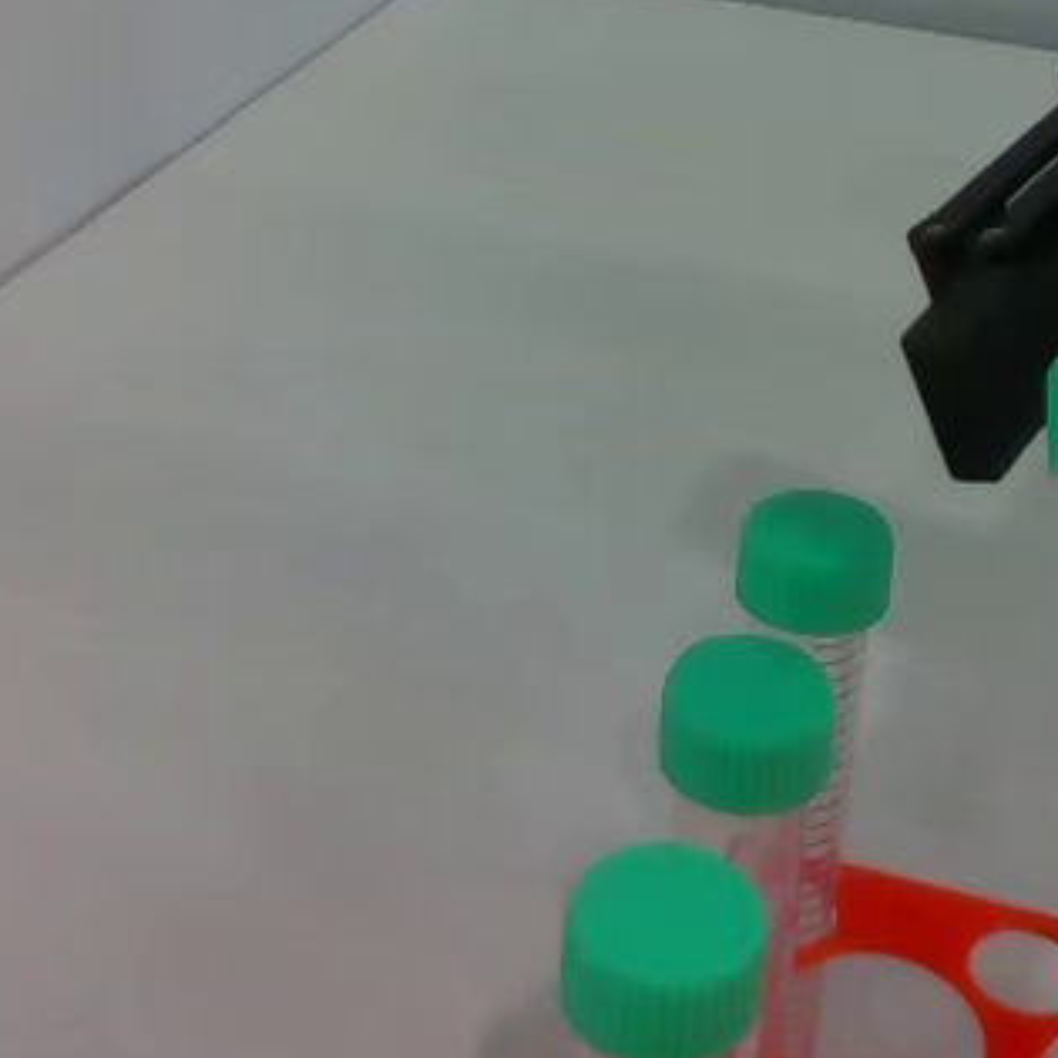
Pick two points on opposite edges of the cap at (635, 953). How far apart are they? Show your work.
True size ≈ 2.0 cm
Opposite edges: (562, 944), (759, 969)
Size in the image = √((759 − 562)² + (969 − 944)²) = 199 px
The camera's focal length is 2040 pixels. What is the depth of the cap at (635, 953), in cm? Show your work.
Depth = focal length × true size ÷ size in the image = 2040 × 2.0 ÷ 199 = 20.5 cm
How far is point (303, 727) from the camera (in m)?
0.41
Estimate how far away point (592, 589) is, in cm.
45.6
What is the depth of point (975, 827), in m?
0.40
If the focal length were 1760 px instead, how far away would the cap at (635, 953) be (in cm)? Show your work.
Depth = focal length × true size ÷ size in the image = 1760 × 2.0 ÷ 199 = 17.7 cm
